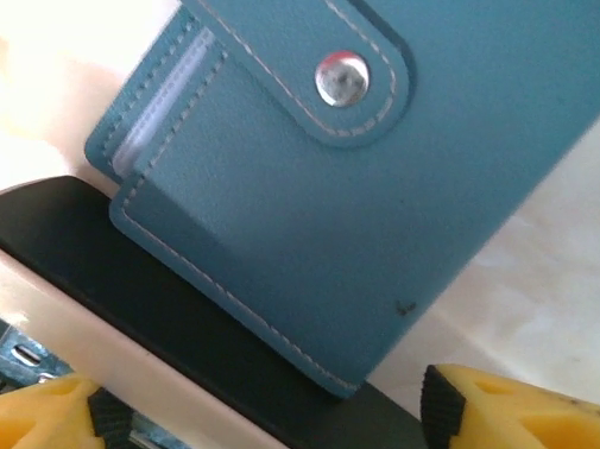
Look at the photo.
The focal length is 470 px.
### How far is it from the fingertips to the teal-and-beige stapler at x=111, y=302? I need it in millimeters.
38 millimeters

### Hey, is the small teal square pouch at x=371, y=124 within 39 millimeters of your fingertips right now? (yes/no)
no

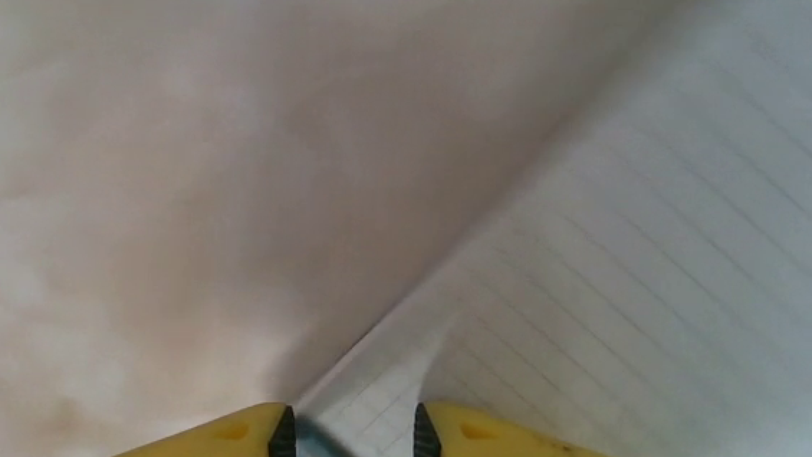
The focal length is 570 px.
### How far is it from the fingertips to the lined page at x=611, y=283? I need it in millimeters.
48 millimeters

